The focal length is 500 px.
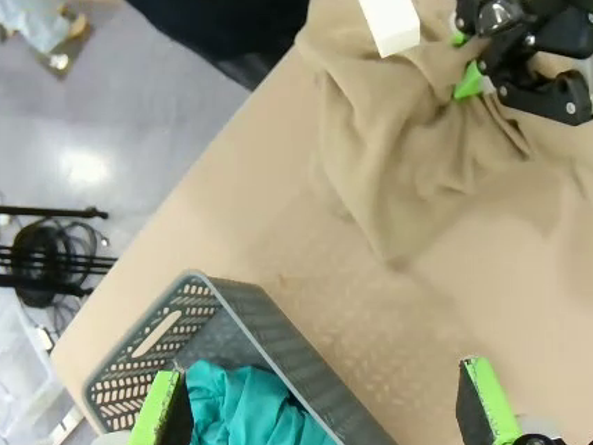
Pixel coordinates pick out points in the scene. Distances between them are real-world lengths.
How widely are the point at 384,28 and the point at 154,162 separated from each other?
1.660 m

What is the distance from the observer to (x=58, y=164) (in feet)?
6.245

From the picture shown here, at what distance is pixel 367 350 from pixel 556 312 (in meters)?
0.204

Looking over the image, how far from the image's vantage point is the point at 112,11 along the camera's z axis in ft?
6.185

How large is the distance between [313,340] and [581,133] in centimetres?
37.5

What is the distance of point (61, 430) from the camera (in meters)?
1.736

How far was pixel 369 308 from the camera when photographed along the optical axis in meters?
0.535

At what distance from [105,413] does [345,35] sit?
0.468 metres

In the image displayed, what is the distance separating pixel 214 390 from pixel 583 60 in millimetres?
460

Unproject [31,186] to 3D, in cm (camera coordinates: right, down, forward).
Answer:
(-113.5, -14.9, 195.9)

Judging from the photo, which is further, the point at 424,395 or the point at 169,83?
the point at 169,83

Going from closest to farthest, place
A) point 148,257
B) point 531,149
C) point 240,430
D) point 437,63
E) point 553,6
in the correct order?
1. point 553,6
2. point 437,63
3. point 531,149
4. point 240,430
5. point 148,257

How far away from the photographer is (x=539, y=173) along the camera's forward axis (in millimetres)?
480

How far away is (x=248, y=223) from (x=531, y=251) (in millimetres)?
321

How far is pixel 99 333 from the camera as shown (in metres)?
0.669

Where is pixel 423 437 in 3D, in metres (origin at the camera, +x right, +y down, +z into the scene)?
(0.135, 0.231, 0.498)

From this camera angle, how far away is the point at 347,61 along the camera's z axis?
0.900 feet

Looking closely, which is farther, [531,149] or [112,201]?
[112,201]

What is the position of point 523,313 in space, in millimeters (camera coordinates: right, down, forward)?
(230, 94, 475)

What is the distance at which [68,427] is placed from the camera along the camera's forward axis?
1.723 meters

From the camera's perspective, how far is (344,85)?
27.1 cm

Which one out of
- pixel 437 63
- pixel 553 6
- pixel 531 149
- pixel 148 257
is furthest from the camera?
pixel 148 257
